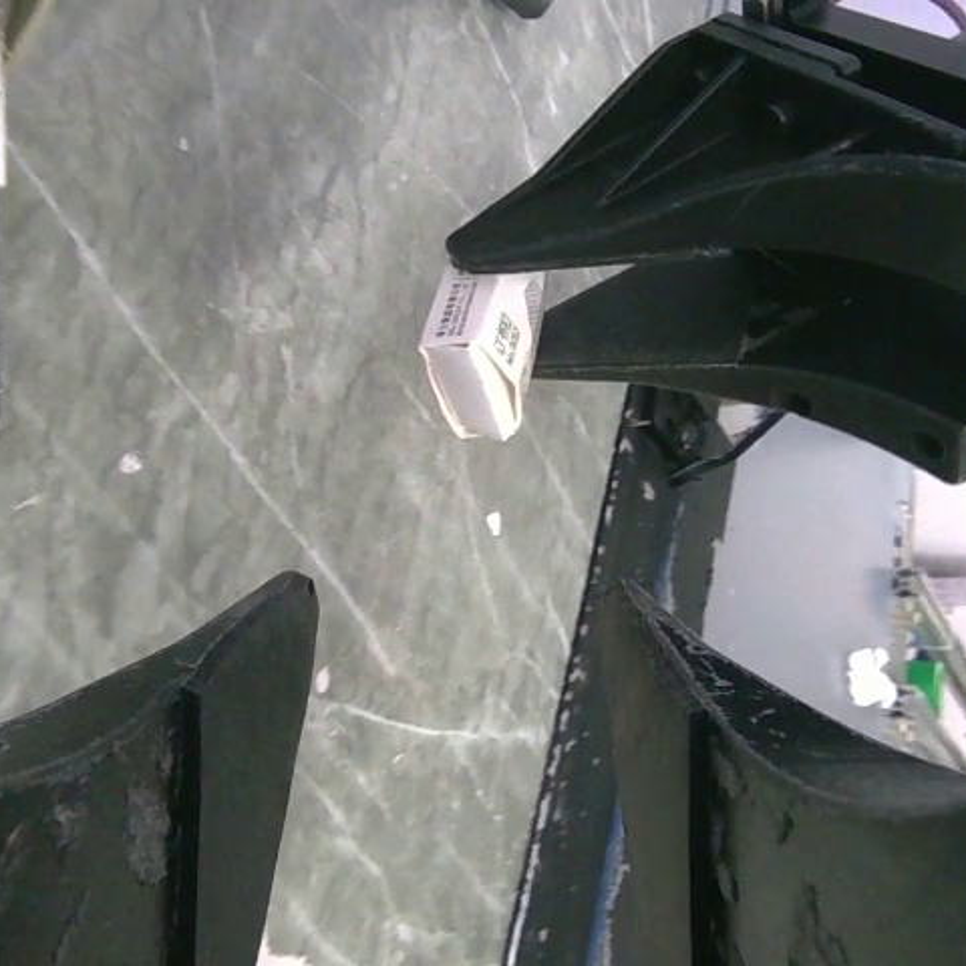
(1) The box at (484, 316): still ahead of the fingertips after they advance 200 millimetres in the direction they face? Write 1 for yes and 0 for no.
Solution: 0
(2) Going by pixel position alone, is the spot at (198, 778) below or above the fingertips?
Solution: below
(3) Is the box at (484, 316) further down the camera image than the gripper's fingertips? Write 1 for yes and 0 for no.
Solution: 0
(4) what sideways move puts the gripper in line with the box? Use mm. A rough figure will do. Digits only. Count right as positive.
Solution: 4
